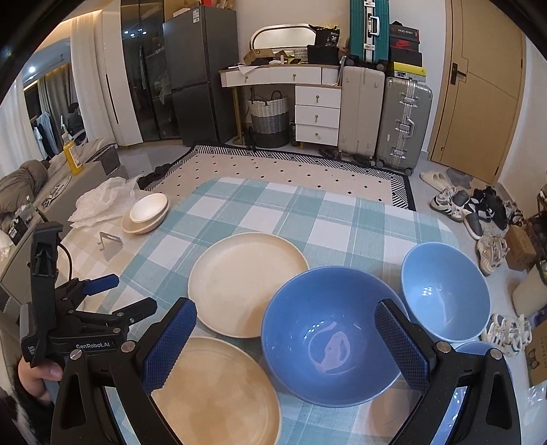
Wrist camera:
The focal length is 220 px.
For this image, determine the depth of the spot at (209, 397).
~22.3 cm

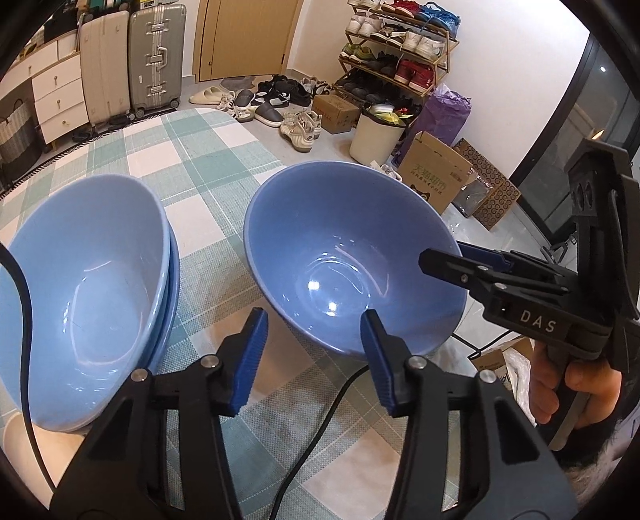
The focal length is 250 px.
For this image, determine the depth of the spot at (403, 162).
~133.9 cm

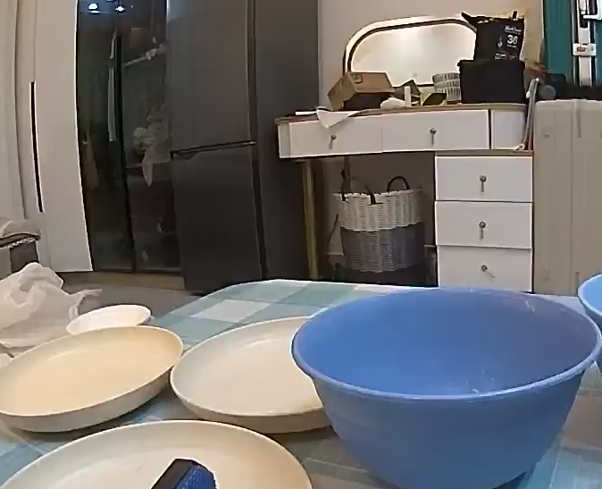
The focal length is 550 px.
For this image, determine the depth of the spot at (57, 259).
~366.0 cm

